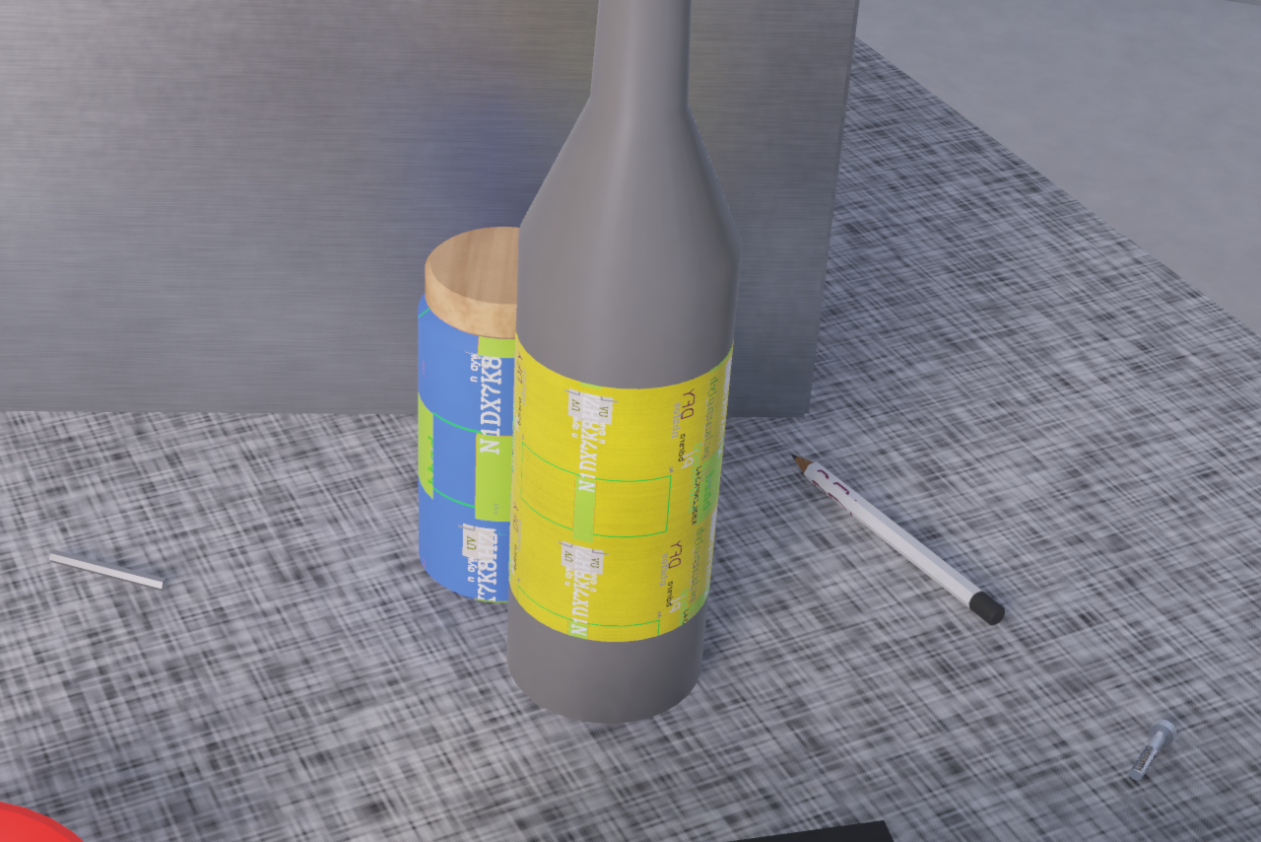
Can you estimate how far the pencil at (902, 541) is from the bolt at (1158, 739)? Approx. 142mm
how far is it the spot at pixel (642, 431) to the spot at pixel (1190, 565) Approx. 296mm
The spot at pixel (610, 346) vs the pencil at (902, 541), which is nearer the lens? The spot at pixel (610, 346)
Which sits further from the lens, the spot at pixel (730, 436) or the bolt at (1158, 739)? The spot at pixel (730, 436)
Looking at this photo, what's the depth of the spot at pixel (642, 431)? Approx. 711mm
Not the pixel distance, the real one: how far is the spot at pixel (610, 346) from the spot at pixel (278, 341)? Approx. 272mm
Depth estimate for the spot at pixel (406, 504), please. Approx. 890mm
